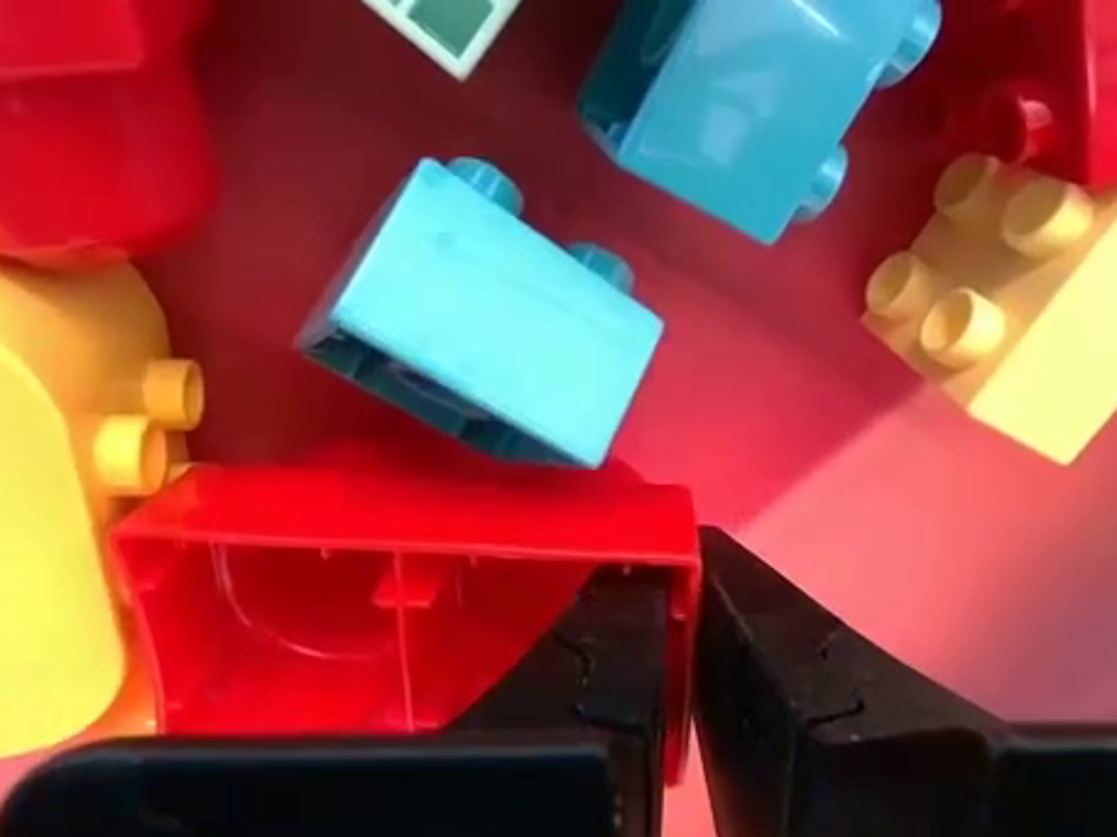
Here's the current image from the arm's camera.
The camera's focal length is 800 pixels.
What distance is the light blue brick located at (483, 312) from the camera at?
About 0.080 m.
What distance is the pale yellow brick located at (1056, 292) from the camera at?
About 0.091 m.
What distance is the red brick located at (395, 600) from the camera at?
About 0.087 m.
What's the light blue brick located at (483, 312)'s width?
Roughly 0.031 m.
